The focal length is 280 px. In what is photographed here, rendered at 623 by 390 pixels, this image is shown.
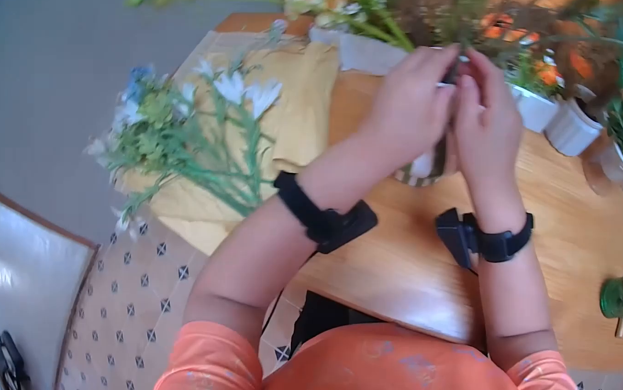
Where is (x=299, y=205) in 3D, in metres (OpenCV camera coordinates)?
(-0.010, 0.009, 0.243)

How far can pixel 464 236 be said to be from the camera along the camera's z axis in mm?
255

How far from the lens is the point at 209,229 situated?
0.426 meters

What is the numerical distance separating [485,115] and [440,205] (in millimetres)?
244

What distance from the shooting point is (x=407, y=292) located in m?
0.368

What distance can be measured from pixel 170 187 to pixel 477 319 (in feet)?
1.832

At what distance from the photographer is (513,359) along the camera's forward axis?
8.14 inches

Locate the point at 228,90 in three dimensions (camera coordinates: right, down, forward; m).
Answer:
(-0.166, -0.199, 0.505)

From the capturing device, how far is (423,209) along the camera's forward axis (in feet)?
1.372

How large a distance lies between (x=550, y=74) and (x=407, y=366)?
1.679 feet

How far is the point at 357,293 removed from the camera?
37.8 centimetres

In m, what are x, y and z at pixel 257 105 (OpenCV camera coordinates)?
(-0.098, -0.156, 0.477)

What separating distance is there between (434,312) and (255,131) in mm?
408

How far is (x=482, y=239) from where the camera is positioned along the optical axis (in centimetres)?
24.0

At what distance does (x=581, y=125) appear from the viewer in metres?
0.311

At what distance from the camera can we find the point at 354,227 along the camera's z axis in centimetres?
28.9
